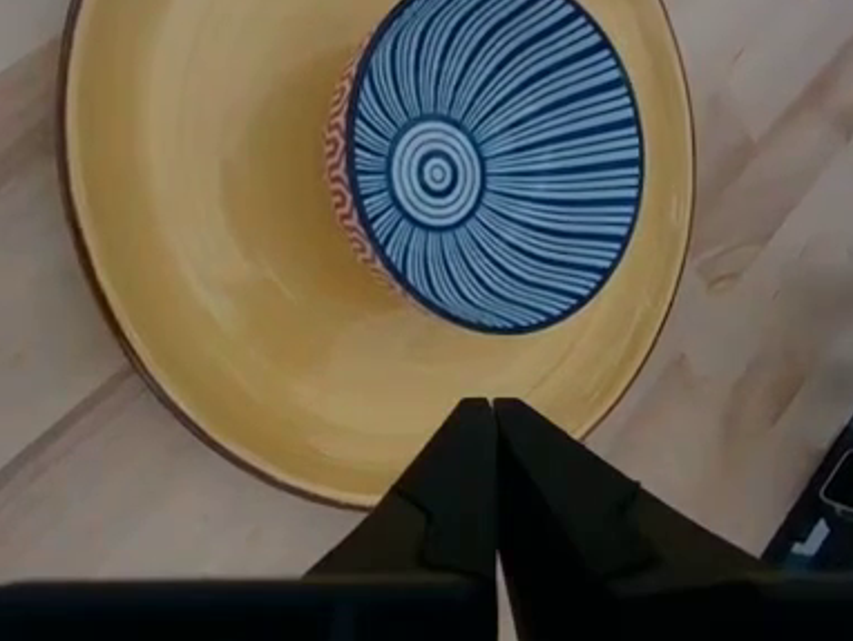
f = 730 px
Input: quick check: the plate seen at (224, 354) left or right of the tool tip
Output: Hmm, left.
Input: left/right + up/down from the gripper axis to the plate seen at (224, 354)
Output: You'd move 8.2 centimeters to the left and 4.3 centimeters down.
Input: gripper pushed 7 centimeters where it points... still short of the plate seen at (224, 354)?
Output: yes
